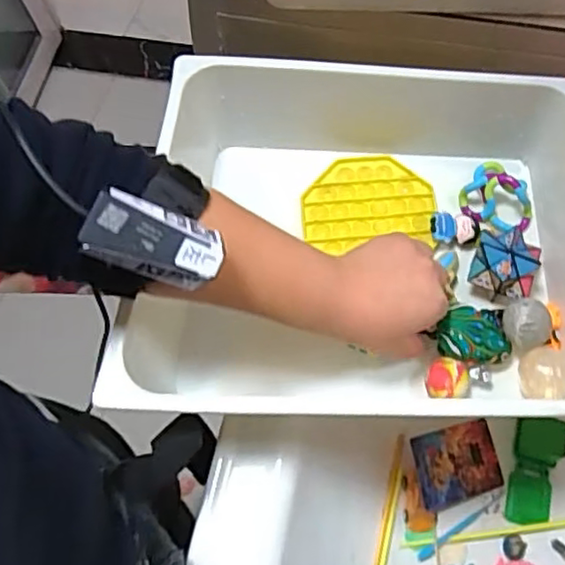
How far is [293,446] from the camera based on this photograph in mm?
526

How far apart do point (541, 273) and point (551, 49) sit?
215 mm

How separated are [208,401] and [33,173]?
0.578 ft

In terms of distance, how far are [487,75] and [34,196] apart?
1.225 ft

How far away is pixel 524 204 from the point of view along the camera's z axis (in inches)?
21.56

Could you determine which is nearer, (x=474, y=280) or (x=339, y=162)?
(x=474, y=280)

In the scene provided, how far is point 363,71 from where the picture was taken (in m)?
0.51

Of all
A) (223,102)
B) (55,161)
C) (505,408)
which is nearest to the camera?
(55,161)

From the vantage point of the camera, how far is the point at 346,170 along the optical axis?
1.936 feet

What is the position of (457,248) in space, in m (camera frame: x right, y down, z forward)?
(0.164, -0.032, 0.558)

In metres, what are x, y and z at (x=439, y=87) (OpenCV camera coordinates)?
(0.142, -0.177, 0.517)

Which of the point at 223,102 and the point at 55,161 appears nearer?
the point at 55,161

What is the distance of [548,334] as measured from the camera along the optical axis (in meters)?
0.50

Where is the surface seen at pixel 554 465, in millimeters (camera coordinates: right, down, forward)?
(265, 172, 604)

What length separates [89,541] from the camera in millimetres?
365

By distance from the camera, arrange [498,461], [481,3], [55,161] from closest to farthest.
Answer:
[55,161] < [481,3] < [498,461]

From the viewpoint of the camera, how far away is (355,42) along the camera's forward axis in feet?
1.92

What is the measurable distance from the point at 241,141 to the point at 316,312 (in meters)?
0.25

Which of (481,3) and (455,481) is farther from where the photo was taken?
(455,481)

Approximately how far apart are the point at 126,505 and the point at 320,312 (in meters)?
0.15

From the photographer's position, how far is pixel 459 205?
1.862ft

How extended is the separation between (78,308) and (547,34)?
1.25m

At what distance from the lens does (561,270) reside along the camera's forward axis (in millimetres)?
532
